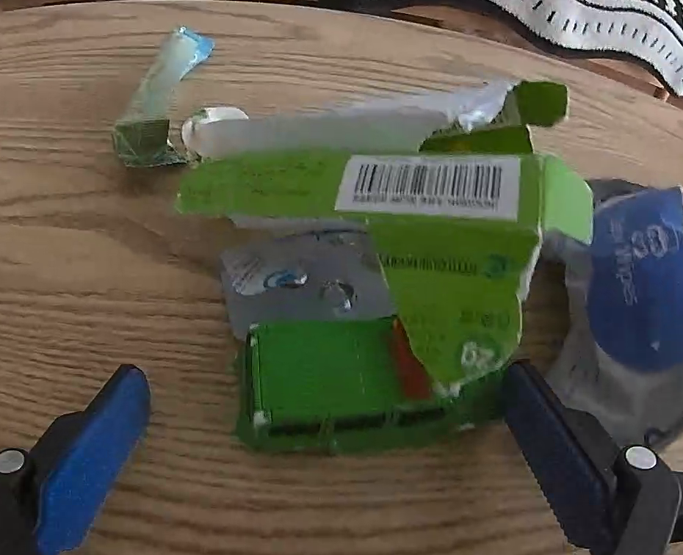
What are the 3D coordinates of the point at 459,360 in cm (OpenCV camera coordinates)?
(2.4, 1.7, 8.9)

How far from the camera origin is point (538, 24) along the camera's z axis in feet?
2.251

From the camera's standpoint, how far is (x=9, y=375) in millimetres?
110

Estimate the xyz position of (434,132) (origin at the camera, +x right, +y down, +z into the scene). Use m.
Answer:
(0.023, -0.034, 0.103)

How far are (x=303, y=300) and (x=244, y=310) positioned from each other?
0.74 inches

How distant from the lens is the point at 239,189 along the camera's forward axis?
122 millimetres

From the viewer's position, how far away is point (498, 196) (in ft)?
0.293

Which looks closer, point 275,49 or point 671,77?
point 275,49

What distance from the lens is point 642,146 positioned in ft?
0.816

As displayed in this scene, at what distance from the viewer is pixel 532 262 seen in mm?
85

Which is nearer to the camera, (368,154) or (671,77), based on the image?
(368,154)

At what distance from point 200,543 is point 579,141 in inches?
10.53

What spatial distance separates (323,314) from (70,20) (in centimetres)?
27.3

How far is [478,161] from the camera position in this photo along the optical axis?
9.4cm

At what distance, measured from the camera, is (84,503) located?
0.071 m

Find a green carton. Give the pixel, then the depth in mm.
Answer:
(463, 294), 91 mm

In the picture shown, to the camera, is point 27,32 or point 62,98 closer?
point 62,98

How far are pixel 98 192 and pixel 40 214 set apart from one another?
0.026 metres
